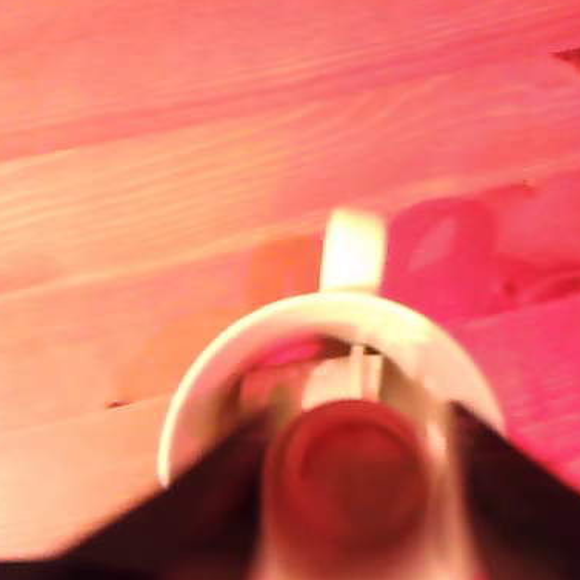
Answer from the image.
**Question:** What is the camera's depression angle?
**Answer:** roughly 82°

